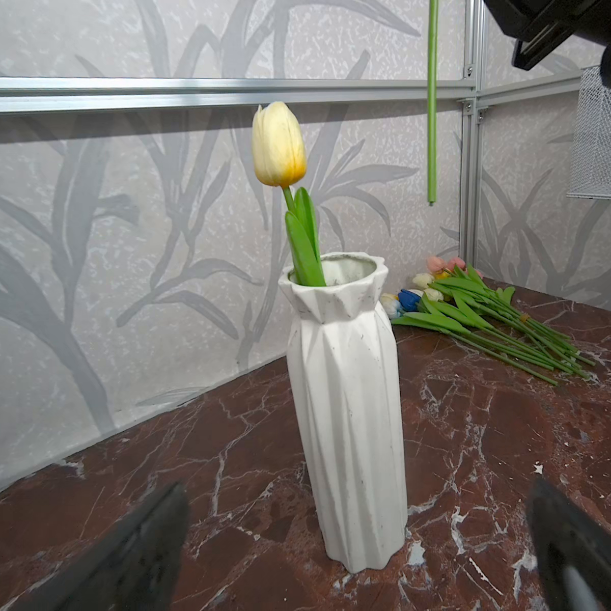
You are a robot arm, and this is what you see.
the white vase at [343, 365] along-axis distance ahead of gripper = 0.11 m.
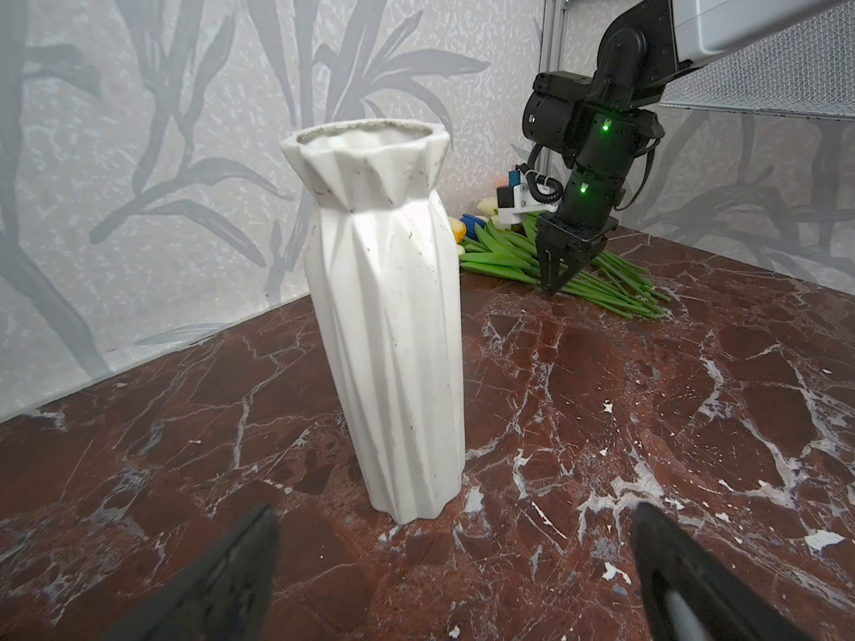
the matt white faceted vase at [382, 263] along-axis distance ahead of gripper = 0.09 m.
